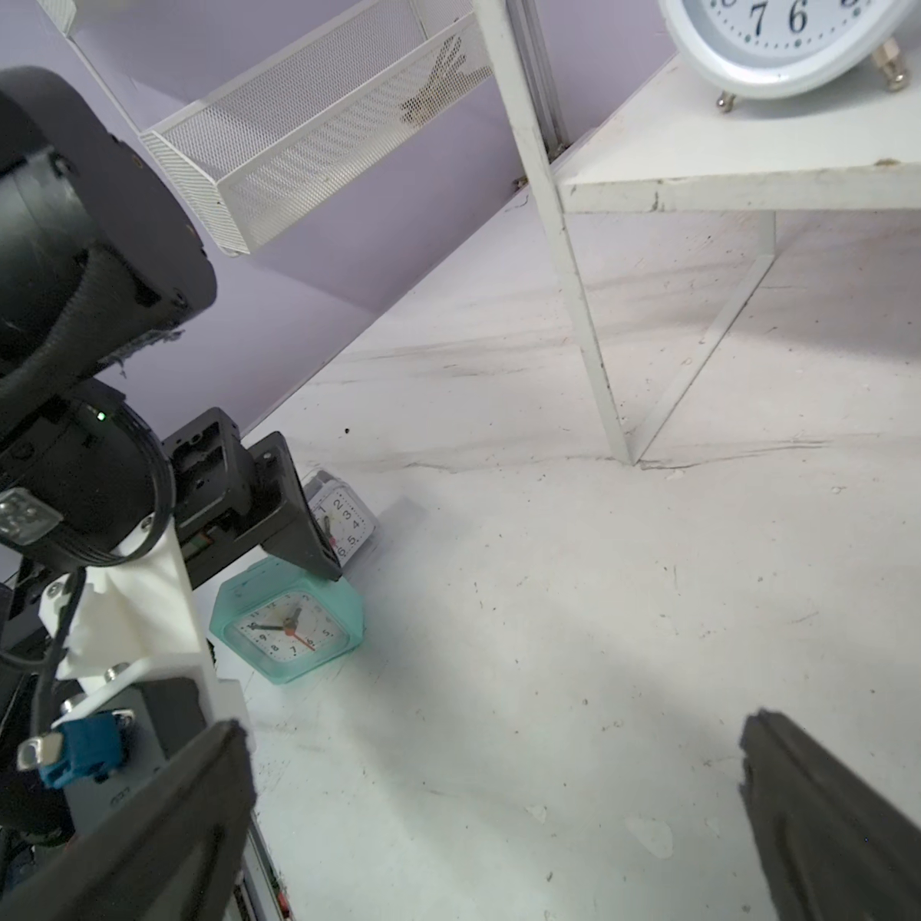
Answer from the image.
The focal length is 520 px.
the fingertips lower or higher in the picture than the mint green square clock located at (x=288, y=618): lower
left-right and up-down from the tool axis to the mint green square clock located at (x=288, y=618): 11.3 cm to the left and 11.4 cm down
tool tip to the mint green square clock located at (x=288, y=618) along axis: 15.0 cm
